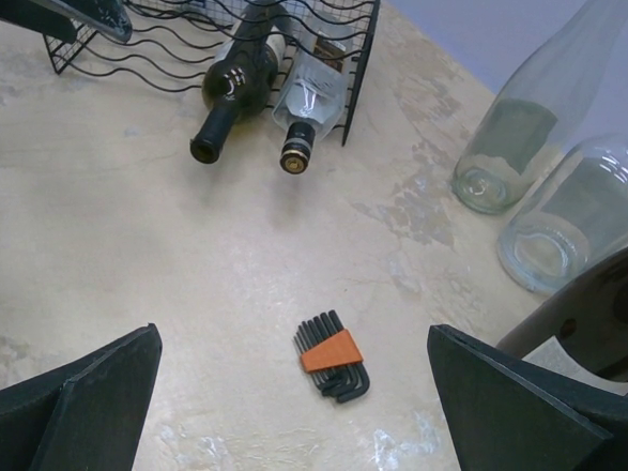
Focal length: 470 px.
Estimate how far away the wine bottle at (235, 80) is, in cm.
50.5
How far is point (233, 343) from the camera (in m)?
0.394
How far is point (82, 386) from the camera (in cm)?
9.1
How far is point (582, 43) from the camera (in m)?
0.396
